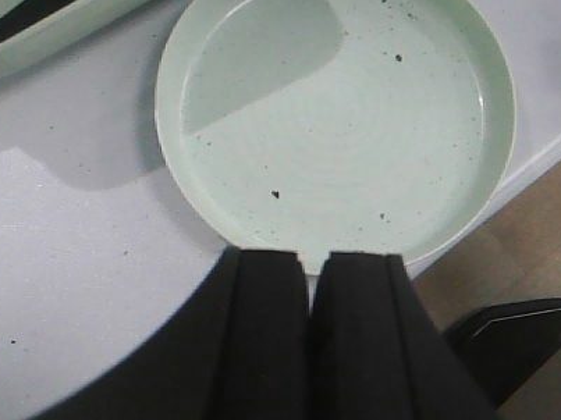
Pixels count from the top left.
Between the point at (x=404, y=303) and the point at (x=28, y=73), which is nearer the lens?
point at (x=404, y=303)

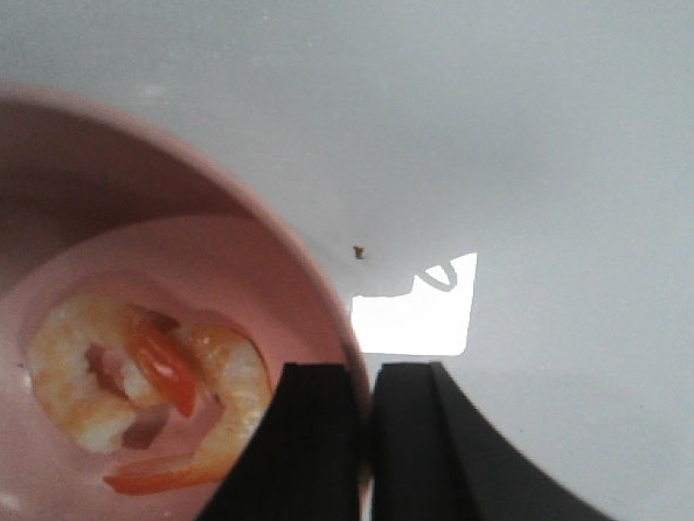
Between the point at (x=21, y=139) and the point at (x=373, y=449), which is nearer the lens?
point at (x=373, y=449)

